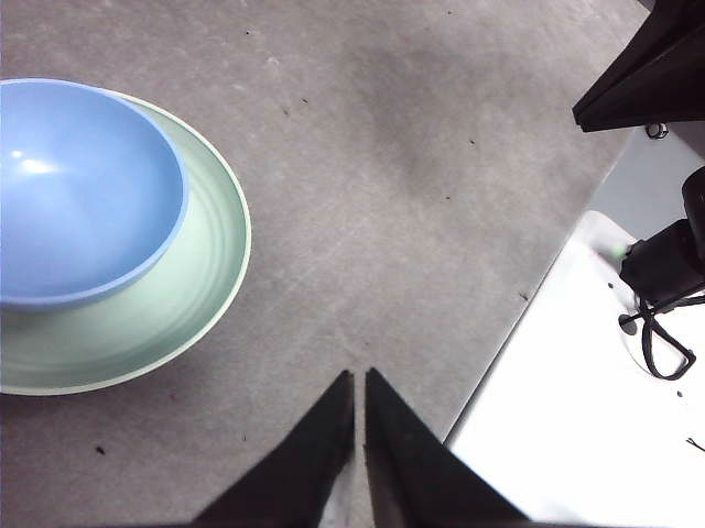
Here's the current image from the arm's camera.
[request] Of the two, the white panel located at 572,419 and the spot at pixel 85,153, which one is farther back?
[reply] The white panel located at 572,419.
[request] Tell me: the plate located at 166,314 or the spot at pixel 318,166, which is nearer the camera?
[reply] The plate located at 166,314.
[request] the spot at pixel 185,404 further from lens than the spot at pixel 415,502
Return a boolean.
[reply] True
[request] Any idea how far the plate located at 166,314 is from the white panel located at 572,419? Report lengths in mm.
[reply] Approx. 301 mm.
